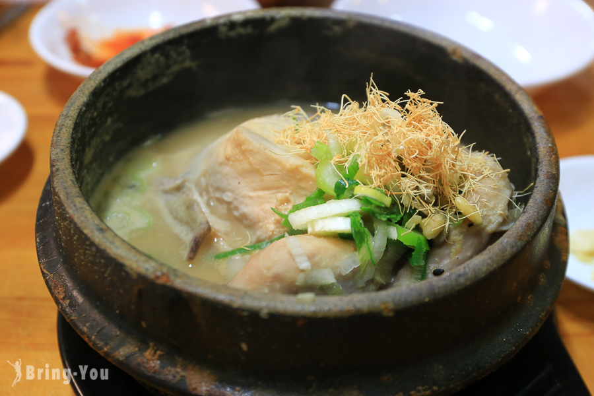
Is the surface at (119, 258) set back farther from the camera than the sliced green onion located at (247, 248)? (yes/no) -> no
Is the sliced white onion located at (323, 212) set back farther from the camera than the surface at (361, 48)? (yes/no) -> no
Is the surface at (406, 270) set back farther from the camera than the surface at (323, 305)? (yes/no) -> yes
How much distance lies between the surface at (323, 305) and the sliced green onion located at (247, 248), point to point? In centimetres, please. Just the number. -> 7.4
What's the camera depth reading for the shredded fried ginseng? In centimetres, please. Just the number. -> 23.7
